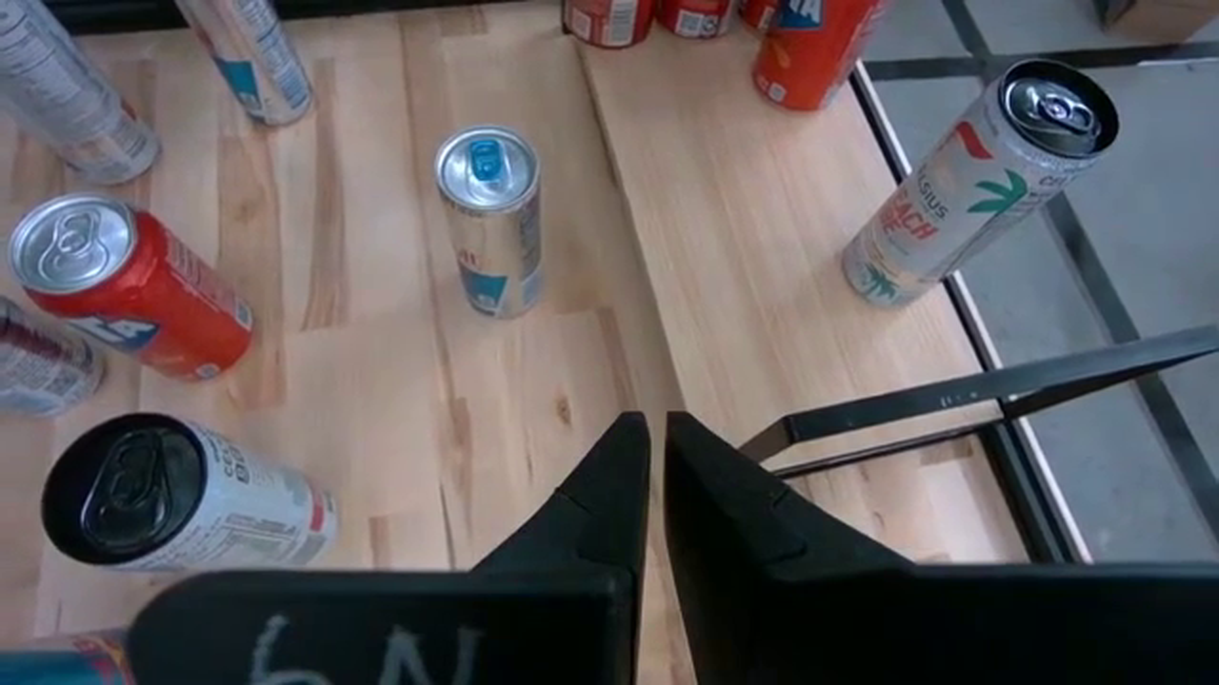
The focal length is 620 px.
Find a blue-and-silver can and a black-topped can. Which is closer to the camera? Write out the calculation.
Blue-and-silver can: pixel (488, 172), depth ≈ 30.9 cm
Black-topped can: pixel (1031, 136), depth ≈ 26.3 cm
Comparison: 26.3 < 30.9
Closer: black-topped can
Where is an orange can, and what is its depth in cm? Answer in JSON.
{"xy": [819, 31], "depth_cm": 38.3}
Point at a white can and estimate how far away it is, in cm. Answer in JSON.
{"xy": [61, 97], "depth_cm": 36.3}
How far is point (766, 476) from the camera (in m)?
0.079
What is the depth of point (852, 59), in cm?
40.8
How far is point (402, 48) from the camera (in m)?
0.502
